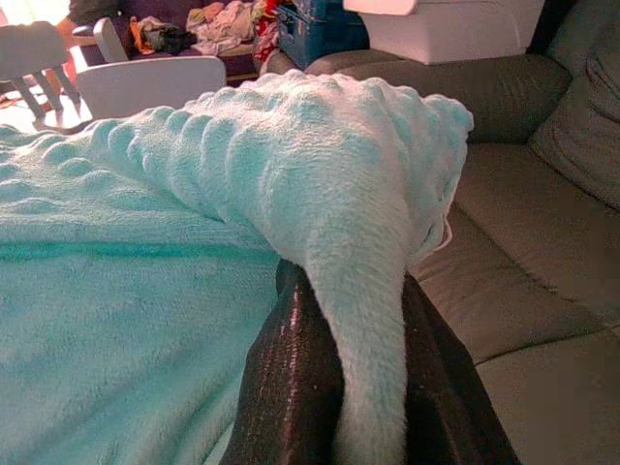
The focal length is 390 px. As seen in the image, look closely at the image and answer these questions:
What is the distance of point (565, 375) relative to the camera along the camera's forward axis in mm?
501

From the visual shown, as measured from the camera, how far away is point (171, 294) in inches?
4.14

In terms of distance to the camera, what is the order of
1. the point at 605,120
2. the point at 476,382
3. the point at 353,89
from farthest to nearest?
1. the point at 605,120
2. the point at 353,89
3. the point at 476,382

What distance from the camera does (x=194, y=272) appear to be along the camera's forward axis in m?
0.108

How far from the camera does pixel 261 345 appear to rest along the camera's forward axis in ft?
0.214

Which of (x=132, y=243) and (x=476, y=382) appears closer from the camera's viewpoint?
(x=476, y=382)

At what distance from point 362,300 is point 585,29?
117.0 centimetres

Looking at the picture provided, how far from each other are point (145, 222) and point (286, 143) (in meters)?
0.051

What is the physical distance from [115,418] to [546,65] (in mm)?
1135

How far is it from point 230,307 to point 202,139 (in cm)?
4.4

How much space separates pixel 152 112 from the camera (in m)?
0.139

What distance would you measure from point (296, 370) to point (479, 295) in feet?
1.971

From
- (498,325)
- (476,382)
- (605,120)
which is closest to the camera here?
(476,382)

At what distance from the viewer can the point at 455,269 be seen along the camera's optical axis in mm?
636

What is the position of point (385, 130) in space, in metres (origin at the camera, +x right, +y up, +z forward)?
(0.017, 0.024, 0.094)

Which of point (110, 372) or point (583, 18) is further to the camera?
point (583, 18)

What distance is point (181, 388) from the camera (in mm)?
93

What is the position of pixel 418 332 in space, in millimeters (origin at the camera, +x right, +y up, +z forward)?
(17, -16, 62)

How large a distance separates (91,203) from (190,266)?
0.037 m

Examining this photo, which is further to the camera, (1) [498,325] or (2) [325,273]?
(1) [498,325]

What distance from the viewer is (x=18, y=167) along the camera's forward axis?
0.136 meters

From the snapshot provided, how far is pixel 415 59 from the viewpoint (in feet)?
3.157

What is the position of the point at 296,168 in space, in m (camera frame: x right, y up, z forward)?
(-0.003, 0.011, 0.073)
